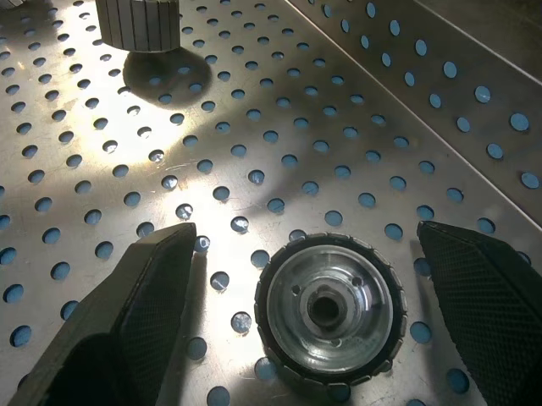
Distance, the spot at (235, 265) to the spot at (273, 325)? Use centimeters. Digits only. 2.9
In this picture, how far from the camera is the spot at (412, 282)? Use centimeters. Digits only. 10.8
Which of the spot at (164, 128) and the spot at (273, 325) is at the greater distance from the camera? spot at (164, 128)
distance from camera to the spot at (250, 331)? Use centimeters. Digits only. 9.9
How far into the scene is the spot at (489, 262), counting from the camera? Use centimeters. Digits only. 7.1
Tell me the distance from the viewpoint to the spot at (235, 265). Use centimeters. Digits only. 11.0
